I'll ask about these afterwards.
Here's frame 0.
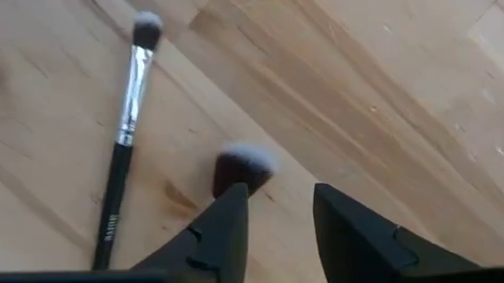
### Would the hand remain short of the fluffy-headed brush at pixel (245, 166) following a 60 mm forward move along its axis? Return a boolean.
False

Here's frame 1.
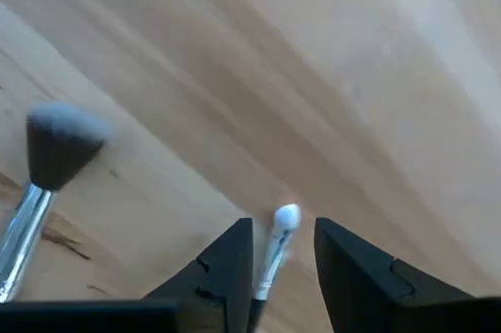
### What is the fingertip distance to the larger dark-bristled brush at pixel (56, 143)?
Roughly 80 mm

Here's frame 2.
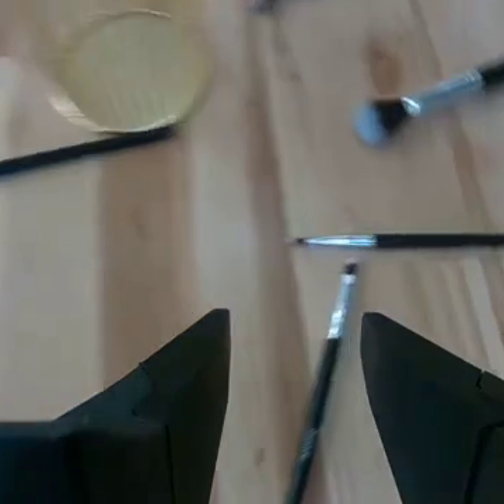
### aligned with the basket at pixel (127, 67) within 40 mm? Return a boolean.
False

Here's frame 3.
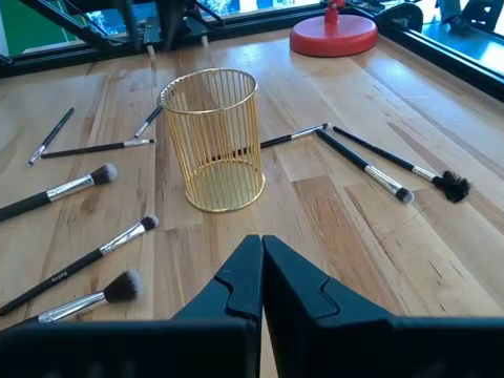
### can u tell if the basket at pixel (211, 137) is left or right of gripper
Left

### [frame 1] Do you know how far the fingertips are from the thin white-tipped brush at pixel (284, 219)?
Roughly 16 mm

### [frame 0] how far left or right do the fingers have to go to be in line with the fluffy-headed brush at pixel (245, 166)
Left by 13 mm

